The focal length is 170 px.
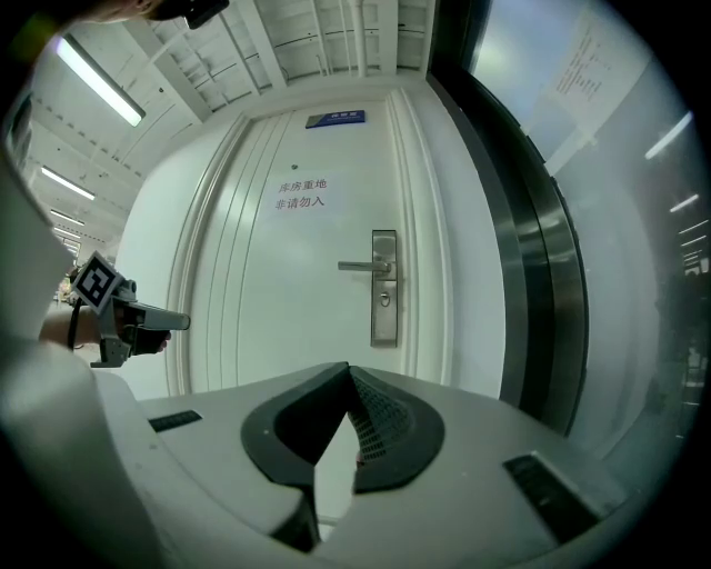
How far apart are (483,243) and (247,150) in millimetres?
1139

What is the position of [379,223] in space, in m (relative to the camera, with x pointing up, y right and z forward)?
(0.186, 0.077, 0.503)

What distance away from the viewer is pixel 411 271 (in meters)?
0.435

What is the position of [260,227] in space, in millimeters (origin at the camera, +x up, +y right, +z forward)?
(202, -338, 541)

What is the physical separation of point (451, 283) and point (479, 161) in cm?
51.8

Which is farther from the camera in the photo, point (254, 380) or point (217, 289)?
point (217, 289)

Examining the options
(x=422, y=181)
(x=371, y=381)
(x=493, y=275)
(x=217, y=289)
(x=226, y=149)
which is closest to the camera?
(x=371, y=381)

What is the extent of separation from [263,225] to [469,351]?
760 millimetres

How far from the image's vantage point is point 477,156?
18.35 inches

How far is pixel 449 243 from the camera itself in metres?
0.431

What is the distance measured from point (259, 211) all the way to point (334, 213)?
300 mm

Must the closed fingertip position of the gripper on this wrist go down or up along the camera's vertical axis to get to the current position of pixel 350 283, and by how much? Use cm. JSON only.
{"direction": "up", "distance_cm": 5.1}

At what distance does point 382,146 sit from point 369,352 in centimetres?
76.6

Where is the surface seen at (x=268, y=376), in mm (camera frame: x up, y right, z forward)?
(-285, -264, 442)

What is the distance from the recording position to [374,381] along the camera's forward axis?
8.4 centimetres

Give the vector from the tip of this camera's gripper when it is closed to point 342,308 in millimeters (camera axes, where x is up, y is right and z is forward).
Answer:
(-17, -26, 358)

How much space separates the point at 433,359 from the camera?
0.372 meters

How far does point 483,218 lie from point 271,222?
0.718 meters

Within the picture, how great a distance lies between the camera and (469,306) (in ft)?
1.308

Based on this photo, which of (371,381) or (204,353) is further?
(204,353)

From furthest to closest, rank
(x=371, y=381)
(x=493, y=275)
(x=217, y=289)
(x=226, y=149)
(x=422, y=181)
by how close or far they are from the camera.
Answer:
(x=226, y=149) → (x=217, y=289) → (x=422, y=181) → (x=493, y=275) → (x=371, y=381)

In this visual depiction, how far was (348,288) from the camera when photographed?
0.474 metres

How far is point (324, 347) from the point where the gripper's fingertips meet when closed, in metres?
0.371

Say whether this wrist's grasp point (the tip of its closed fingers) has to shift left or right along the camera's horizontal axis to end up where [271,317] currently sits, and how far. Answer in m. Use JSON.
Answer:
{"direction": "left", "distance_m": 0.246}

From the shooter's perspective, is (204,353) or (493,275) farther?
(204,353)

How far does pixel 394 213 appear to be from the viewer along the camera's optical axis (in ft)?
1.656

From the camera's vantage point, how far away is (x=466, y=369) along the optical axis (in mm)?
367
